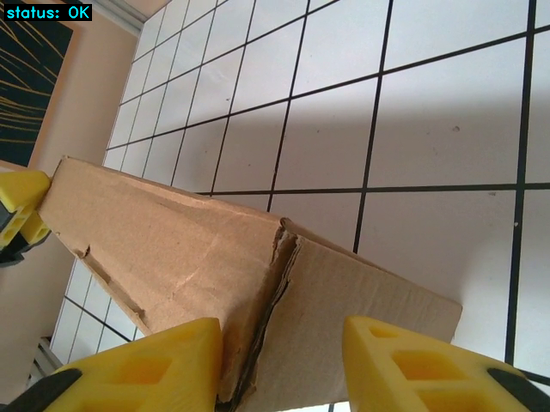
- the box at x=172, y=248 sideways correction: 0.041 metres to the left
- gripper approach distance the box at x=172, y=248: 0.040 metres
